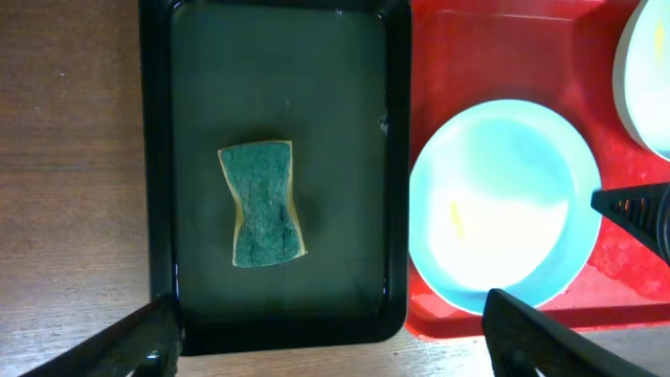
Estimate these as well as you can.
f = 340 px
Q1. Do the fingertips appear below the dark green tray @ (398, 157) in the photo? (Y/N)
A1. Y.

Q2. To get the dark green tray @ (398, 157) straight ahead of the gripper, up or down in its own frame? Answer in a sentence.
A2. In gripper coordinates, pointing straight at the dark green tray @ (398, 157) requires the gripper to move down.

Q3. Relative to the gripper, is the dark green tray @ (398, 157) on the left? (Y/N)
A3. N

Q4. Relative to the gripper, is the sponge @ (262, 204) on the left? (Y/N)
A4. Y

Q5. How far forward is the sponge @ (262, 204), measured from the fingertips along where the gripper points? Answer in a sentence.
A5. The forward offset of the sponge @ (262, 204) from the gripper's fingertips along the tool axis is 15.0 cm.

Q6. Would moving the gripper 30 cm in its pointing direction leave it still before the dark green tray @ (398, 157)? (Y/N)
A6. N

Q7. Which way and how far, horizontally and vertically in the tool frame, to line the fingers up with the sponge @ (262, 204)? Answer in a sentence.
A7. To line the gripper up with the sponge @ (262, 204) in its own frame, it should move 5.4 cm left and 4.9 cm down.

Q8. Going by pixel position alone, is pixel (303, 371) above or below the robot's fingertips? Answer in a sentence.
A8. In the image, pixel (303, 371) is below the robot's fingertips.

